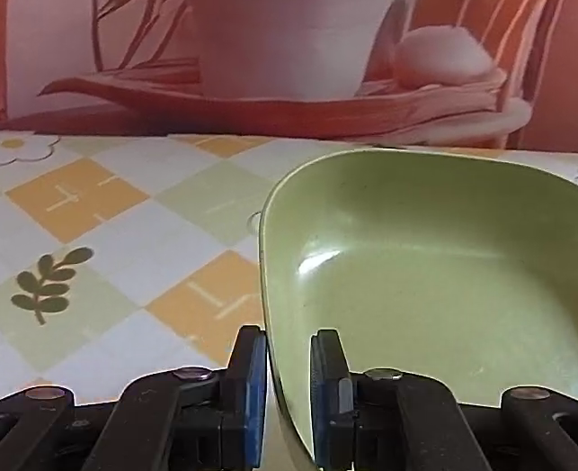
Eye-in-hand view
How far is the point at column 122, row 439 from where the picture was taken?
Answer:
8.2 cm
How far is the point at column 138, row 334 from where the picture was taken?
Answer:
29.0 cm
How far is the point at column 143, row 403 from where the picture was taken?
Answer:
9.5 cm
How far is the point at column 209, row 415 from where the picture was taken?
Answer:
10.4 cm
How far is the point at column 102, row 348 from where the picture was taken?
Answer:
28.1 cm
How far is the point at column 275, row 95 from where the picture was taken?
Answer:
47.4 cm
